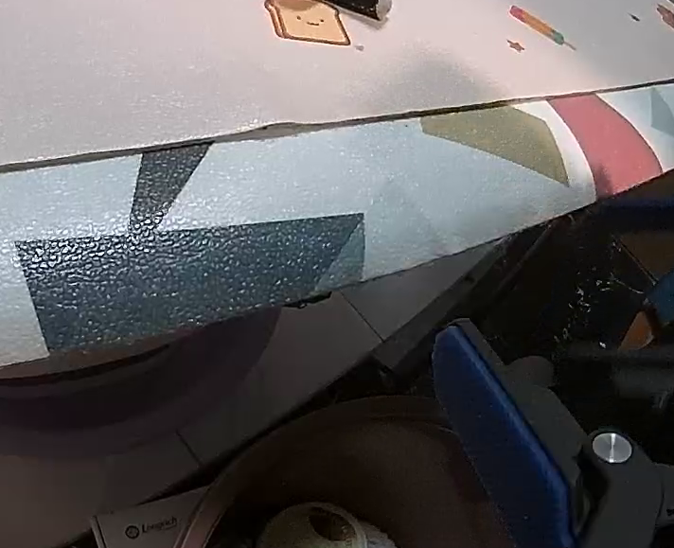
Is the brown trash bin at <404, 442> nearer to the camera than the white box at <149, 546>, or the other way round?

the brown trash bin

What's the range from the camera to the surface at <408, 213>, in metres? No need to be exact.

0.23 m

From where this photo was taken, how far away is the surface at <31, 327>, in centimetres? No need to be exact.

15 cm

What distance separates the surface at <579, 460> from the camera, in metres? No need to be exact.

0.08 m

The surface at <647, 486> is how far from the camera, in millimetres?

74 mm

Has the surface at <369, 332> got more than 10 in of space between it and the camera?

yep

